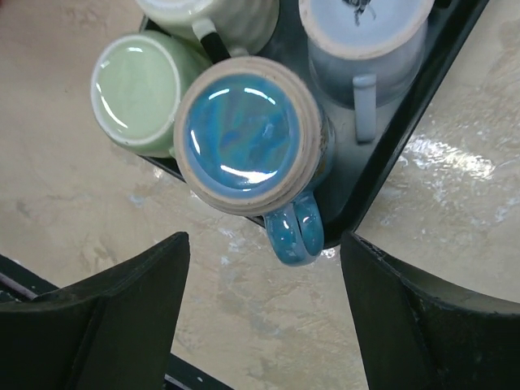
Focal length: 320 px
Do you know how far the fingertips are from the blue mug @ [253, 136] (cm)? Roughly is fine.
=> 5 cm
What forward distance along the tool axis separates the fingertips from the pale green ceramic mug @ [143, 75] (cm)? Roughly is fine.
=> 11 cm
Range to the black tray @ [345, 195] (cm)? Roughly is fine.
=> 27 cm
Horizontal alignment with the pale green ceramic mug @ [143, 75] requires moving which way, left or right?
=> left
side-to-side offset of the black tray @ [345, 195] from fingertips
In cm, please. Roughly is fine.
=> right: 7 cm
